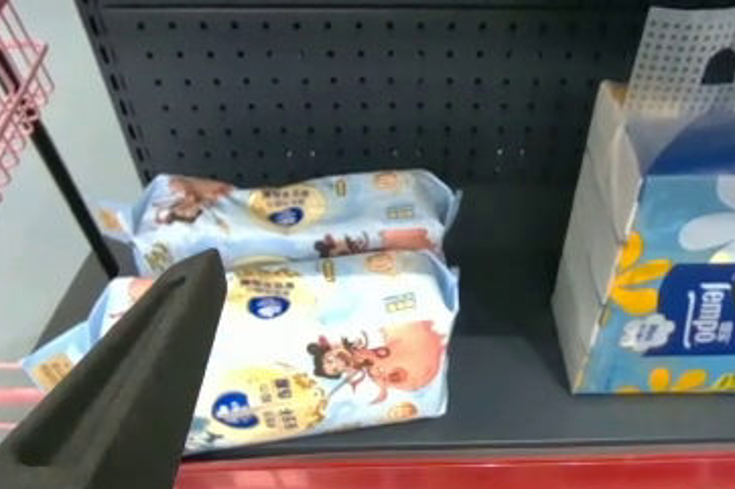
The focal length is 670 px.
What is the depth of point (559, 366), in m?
0.501
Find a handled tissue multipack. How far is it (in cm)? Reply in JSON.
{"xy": [733, 163], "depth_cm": 34.9}
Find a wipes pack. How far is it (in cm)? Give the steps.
Position in the image: (376, 212)
Edges: (103, 229), (457, 199)
Size in the image = sqrt((457 - 103)^2 + (229 - 199)^2) = 355 px
Actual size ≈ 25.8 cm
Distance from the camera = focal length * actual size / size in the image = 670 * 25.8 / 355 = 48.7 cm
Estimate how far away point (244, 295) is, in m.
0.395
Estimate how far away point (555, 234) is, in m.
0.599
